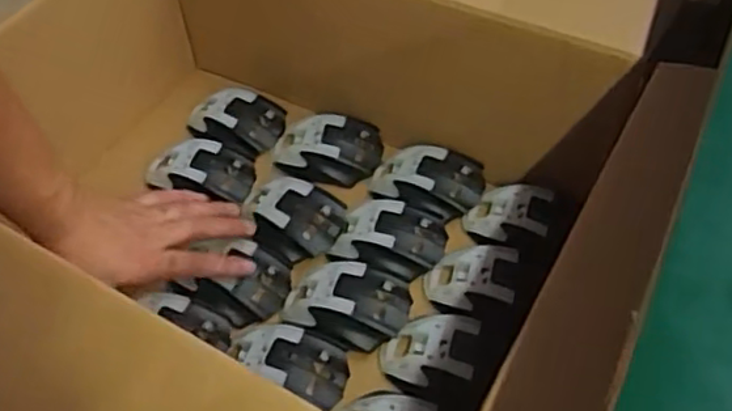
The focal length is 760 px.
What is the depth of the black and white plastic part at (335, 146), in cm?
79.7
